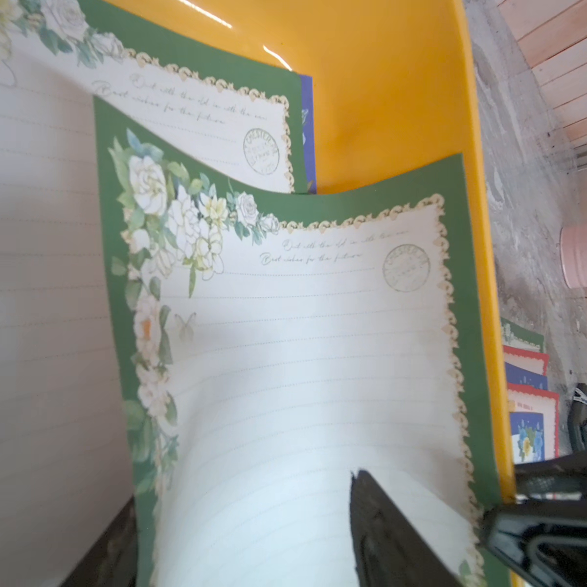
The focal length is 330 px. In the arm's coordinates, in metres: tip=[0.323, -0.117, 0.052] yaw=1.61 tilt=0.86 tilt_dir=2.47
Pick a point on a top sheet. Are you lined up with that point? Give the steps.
Top sheet: at (304, 355)
Where the gripper would land if lowered vertically: (216, 463)
Offset right in the picture ≈ 0.041 m
Offset up in the picture ≈ 0.033 m
Picture right, in the arm's axes = (cos(yaw), sin(yaw)) = (cos(1.61), sin(1.61)) = (-0.039, 0.999)
Picture up, in the arm's axes = (-sin(yaw), cos(yaw)) = (-0.999, -0.039)
Move = offset right * picture right + offset up * picture up = 0.041 * (-0.039, 0.999) + 0.033 * (-0.999, -0.039) = (-0.035, 0.040) m
New position = tip + move = (0.323, -0.117) + (-0.035, 0.040) = (0.288, -0.077) m
Length of the move = sqrt((-0.035)^2 + 0.040^2) = 0.053 m
Lined up (within 0.02 m)? 0.053 >= 0.02, so no
